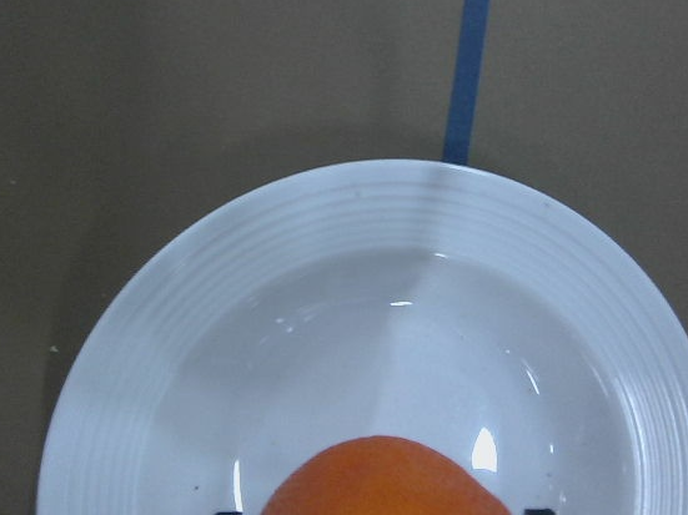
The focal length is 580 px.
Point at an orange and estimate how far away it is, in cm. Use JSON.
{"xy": [377, 474], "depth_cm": 15.9}
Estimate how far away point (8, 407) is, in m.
0.207
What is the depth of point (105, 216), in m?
0.211
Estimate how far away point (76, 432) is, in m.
0.174
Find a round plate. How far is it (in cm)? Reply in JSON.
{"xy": [432, 303], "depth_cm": 20.3}
